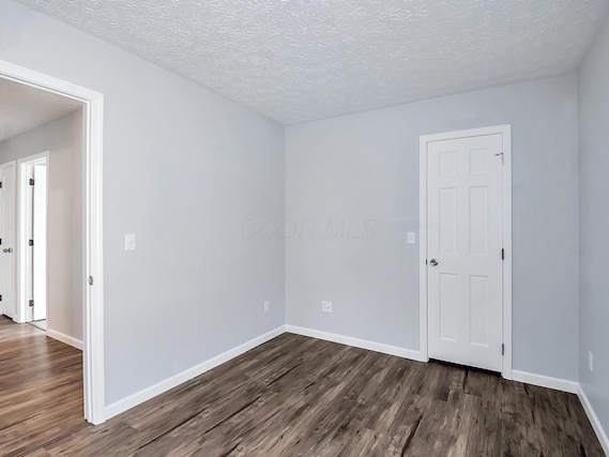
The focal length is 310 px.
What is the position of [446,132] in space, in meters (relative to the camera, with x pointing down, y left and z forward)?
(-0.93, -1.37, 3.00)

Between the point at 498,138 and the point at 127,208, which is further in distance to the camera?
the point at 498,138

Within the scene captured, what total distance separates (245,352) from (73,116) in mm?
3199

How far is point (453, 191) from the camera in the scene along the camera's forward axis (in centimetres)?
298

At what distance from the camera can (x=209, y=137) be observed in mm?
2976

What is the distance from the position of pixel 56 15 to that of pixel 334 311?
134 inches

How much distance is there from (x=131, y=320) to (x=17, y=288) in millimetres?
3371

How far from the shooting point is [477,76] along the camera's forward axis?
2601 mm

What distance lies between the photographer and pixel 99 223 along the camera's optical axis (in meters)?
2.16

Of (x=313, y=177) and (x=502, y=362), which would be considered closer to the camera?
(x=502, y=362)

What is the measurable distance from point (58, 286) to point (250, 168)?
8.80 ft

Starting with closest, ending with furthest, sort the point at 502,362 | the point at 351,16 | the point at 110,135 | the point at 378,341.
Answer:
the point at 351,16 < the point at 110,135 < the point at 502,362 < the point at 378,341

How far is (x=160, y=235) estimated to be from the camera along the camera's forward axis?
256cm

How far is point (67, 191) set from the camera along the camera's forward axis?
11.6 feet

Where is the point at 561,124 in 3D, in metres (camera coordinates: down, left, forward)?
(-0.86, -2.12, 2.56)

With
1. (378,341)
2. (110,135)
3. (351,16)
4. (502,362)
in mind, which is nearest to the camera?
(351,16)

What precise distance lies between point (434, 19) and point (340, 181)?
1911 mm

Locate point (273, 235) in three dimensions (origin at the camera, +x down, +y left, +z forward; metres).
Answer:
(0.09, 0.38, 3.83)

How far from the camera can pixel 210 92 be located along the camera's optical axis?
2961 millimetres

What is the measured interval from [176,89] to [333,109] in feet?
5.23

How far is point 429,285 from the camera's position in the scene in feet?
10.1

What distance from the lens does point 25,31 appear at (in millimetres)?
1804
